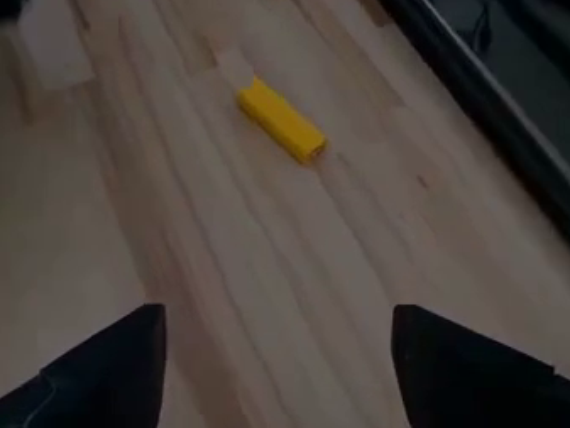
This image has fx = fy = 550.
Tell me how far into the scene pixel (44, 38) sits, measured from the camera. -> 45cm
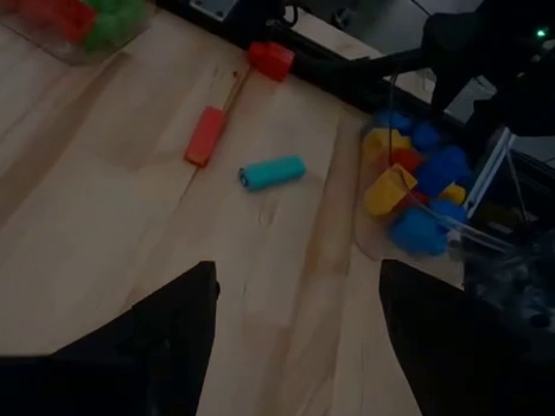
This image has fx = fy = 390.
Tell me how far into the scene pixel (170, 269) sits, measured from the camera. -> 33cm
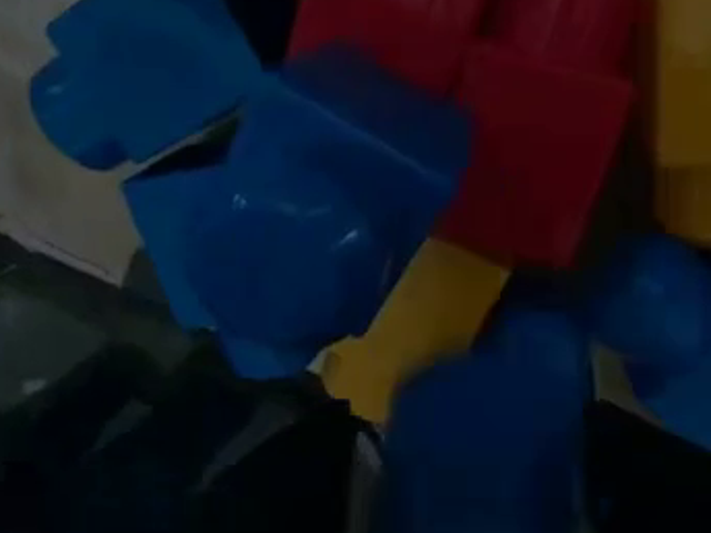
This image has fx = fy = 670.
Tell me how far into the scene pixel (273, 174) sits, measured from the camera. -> 9cm
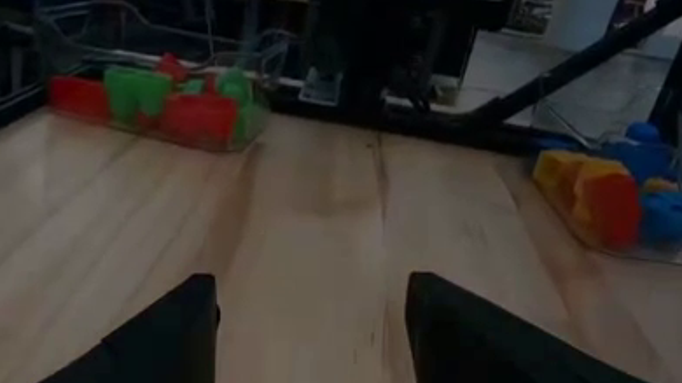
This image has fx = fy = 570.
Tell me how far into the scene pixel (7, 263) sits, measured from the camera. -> 34cm
